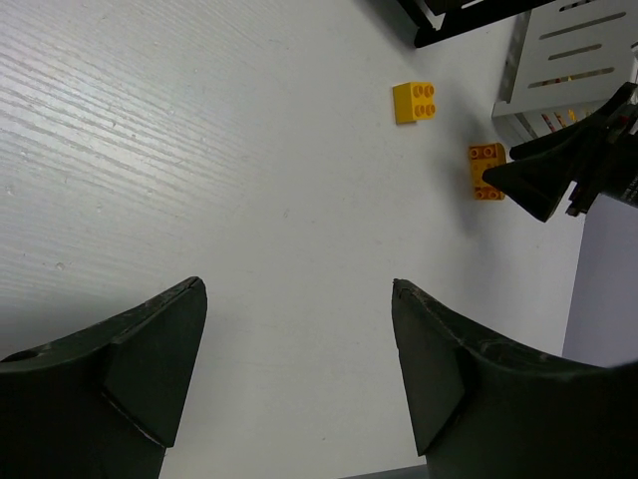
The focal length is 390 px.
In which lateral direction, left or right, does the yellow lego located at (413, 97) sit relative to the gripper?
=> Looks like right.
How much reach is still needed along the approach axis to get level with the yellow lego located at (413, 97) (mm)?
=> Roughly 228 mm ahead of the tips.
